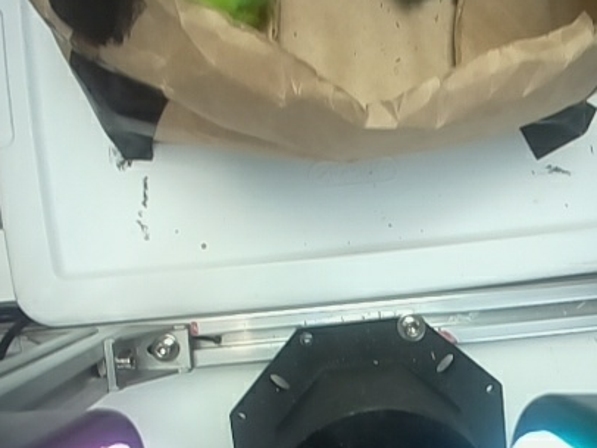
What's the distance to the white tray at pixel (355, 219) from the camera position? (Unit: cm) Digits only.
28.4
Estimate the distance from the camera to the spot at (286, 15). (Unit: cm) Digits only.
28.4
What distance separates the spot at (225, 213) from the camera? (Unit: cm) Digits only.
28.7
what is distance of the spot at (165, 182) to the camera
(Unit: cm) Digits only.
29.1
How far does the spot at (327, 5) lie from the point of view of this shot? (Unit: cm) Digits only.
28.5
is the spot at (584, 260) closer than 65 centimetres to the camera
Return a boolean.
true
